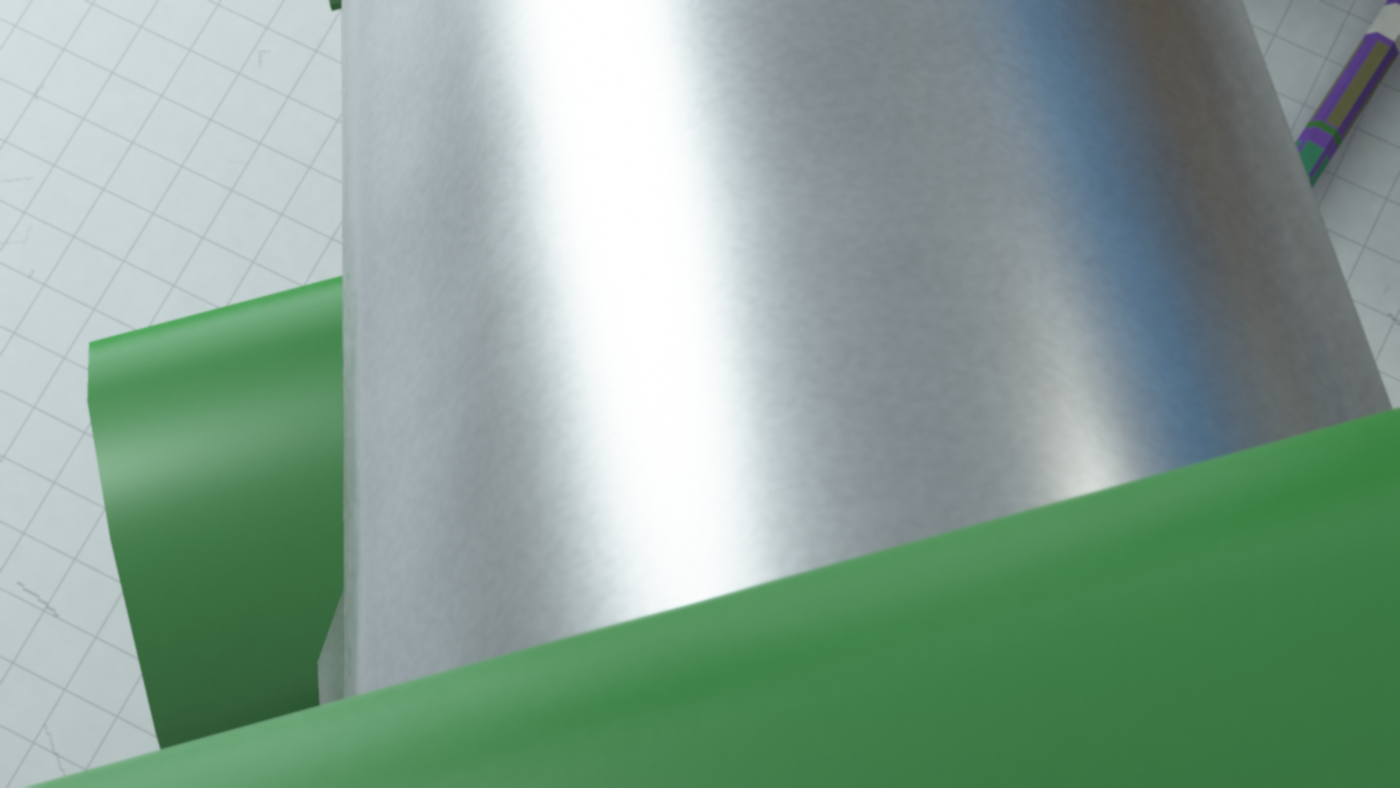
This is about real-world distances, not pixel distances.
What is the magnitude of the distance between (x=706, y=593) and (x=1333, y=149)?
18.54 inches

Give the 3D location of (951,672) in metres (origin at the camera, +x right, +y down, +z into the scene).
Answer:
(0.013, 0.015, 0.166)

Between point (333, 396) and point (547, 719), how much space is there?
0.211 m

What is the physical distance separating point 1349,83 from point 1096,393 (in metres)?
0.459

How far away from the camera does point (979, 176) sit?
213mm

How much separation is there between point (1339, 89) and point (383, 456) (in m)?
0.446

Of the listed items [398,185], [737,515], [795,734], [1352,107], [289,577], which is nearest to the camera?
[795,734]

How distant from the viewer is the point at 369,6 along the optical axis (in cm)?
26.8

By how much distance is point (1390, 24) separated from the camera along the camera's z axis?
64.4cm

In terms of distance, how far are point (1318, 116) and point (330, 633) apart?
0.337 metres

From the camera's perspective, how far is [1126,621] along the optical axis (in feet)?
0.549

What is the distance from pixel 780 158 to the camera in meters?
0.216

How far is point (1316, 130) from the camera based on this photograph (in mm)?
636

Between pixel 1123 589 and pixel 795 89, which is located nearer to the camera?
pixel 1123 589

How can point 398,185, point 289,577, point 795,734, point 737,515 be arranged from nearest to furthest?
point 795,734, point 737,515, point 398,185, point 289,577

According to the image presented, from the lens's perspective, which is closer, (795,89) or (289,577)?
(795,89)

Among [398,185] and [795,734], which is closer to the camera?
[795,734]

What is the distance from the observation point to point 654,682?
0.568 feet

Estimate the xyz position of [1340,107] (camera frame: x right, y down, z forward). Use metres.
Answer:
(0.131, -0.059, 0.638)

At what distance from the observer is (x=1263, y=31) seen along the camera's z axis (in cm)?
65.2

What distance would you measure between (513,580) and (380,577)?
21 millimetres

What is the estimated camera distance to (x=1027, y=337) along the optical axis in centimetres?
20.1

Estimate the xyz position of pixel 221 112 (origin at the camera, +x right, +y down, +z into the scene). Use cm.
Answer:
(-9.9, -5.8, 64.6)
